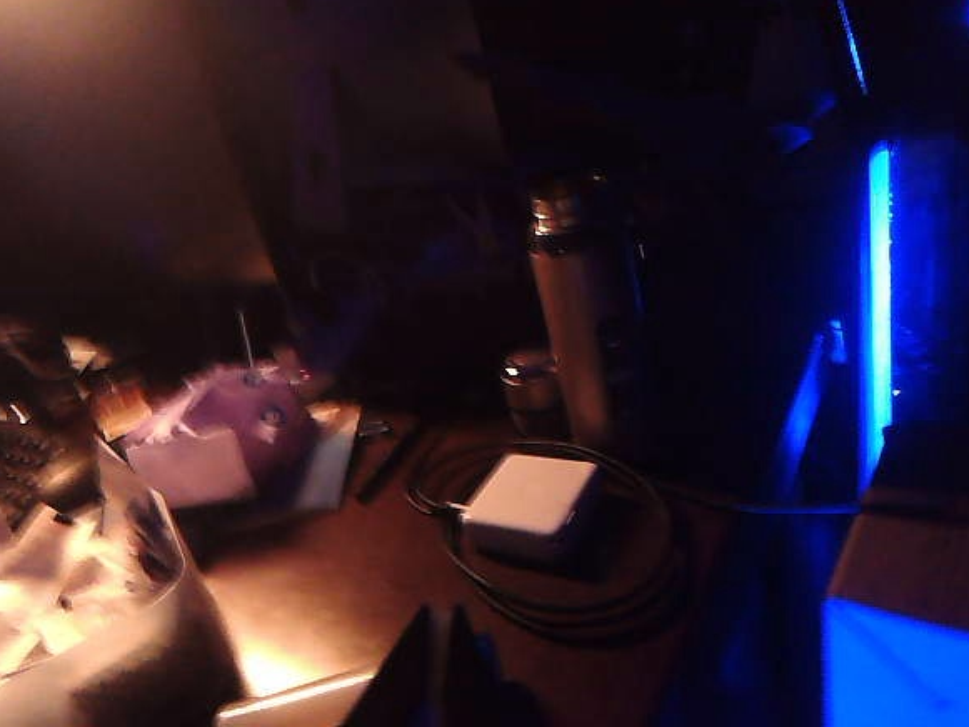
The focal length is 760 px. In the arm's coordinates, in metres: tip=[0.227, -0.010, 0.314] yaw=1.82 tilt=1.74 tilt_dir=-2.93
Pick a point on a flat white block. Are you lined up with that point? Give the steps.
Flat white block: at (532, 496)
Spot straight below the gripper: below the picture
Error right in the picture ≈ -0.037 m
Error up in the picture ≈ 0.376 m
Picture right, in the arm's axes = (cos(yaw), sin(yaw)) = (cos(1.82), sin(1.82)) = (-0.247, 0.969)
Picture up, in the arm's axes = (-sin(yaw), cos(yaw)) = (-0.969, -0.247)
Move = error right × picture right + error up × picture up = -0.037 × (-0.247, 0.969) + 0.376 × (-0.969, -0.247) = (-0.355, -0.129) m
Goal = tip + move = (0.227, -0.010) + (-0.355, -0.129) = (-0.128, -0.139) m
Distance to move = √((-0.355)² + (-0.129)²) = 0.378 m
Lined up (within 0.02 m)? 0.378 ≥ 0.02, so no
